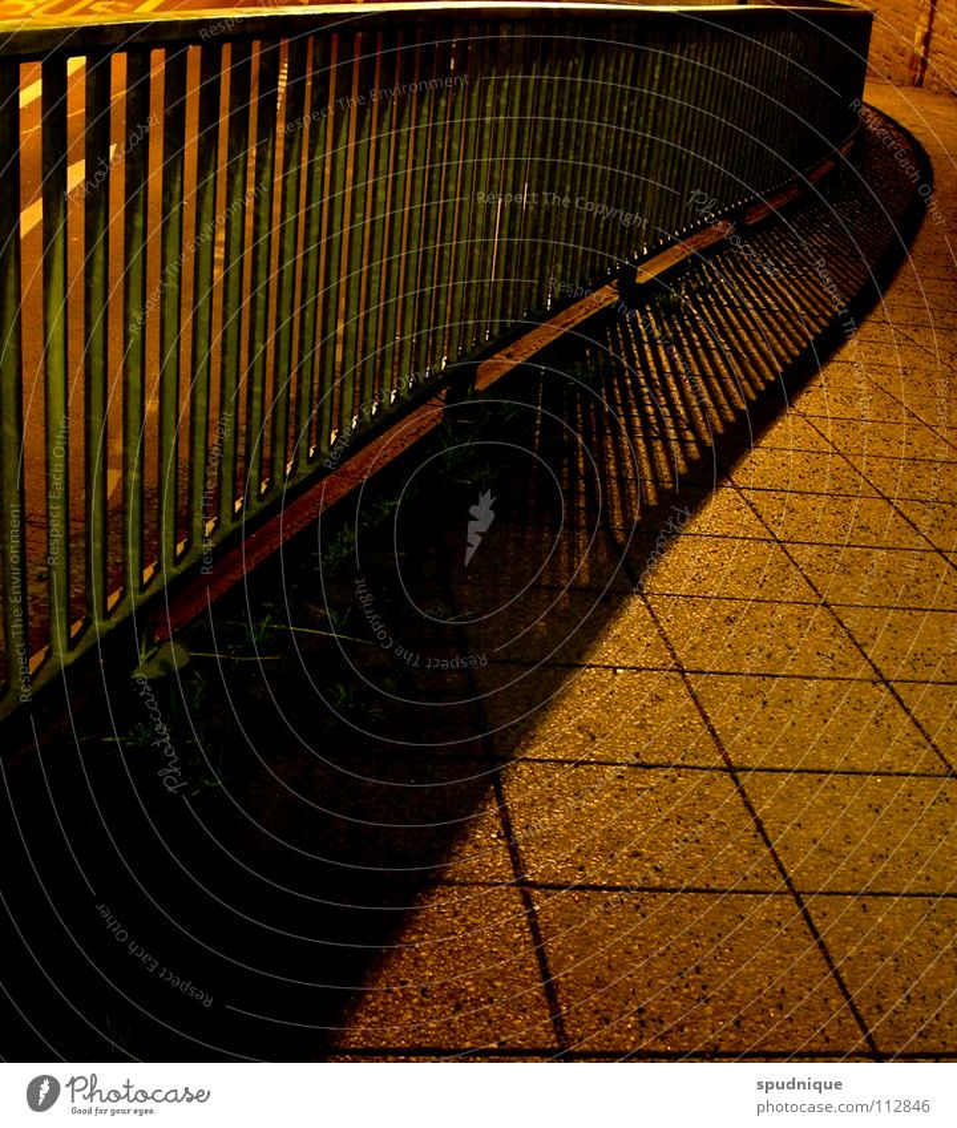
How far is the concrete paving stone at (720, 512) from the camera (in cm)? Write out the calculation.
Endpoints: (683, 529), (768, 534)
Real size ≈ 31.6 cm
Apparent size = sqrt((768 - 683)^2 + (534 - 529)^2) = 85 px
Focal length ≈ 1750 px
Depth = focal length * real size / apparent size = 1750 * 31.6 / 85 = 650.6 cm
